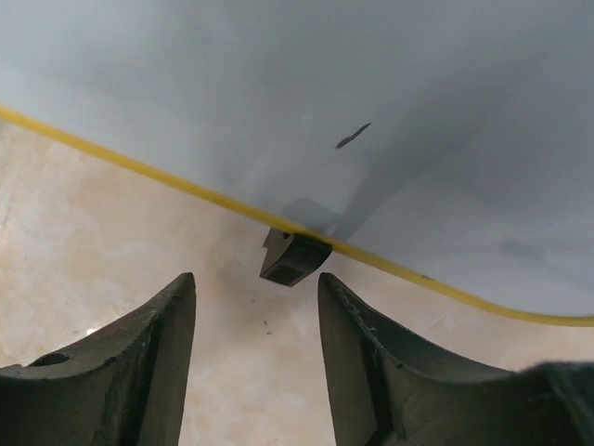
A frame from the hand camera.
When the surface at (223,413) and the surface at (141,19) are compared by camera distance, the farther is the surface at (223,413).
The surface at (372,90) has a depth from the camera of 145 mm.
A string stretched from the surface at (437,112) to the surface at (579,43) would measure 51 mm.
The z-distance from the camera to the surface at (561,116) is 153 mm.
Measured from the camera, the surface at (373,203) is 161 mm away.
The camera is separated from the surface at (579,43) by 144 mm.
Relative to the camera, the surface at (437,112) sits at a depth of 150 mm.
